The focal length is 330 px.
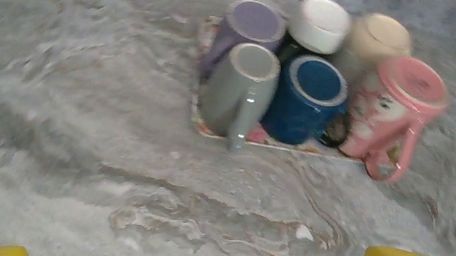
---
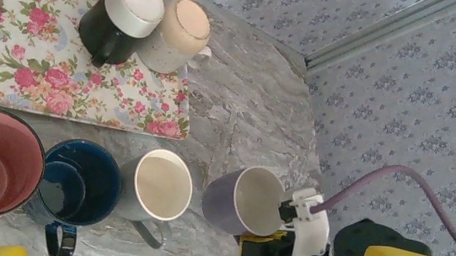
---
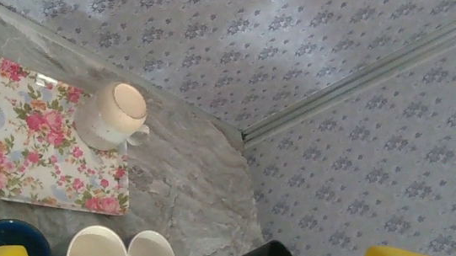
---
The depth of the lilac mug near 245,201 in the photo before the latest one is 44.7cm.
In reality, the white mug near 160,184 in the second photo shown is 8.6cm wide.
